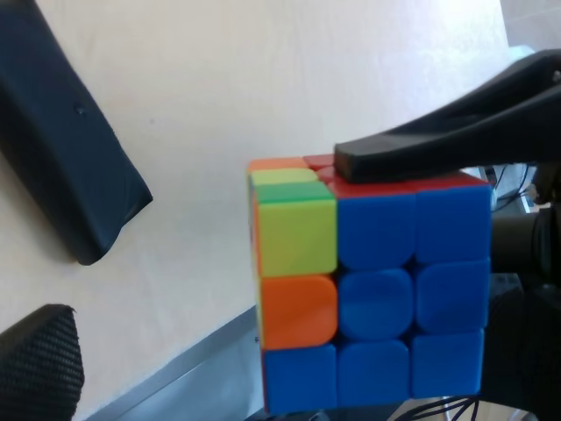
- Straight-line distance, gripper fingertips to the long black pouch located at <70, 149>?
[1] 3 in [2] 10 in [3] 5 in
- [2] 10 in
- Could you estimate how far the cube located at <386, 298> is from the fingertips of the gripper? Roughly is fine.
- 1 in
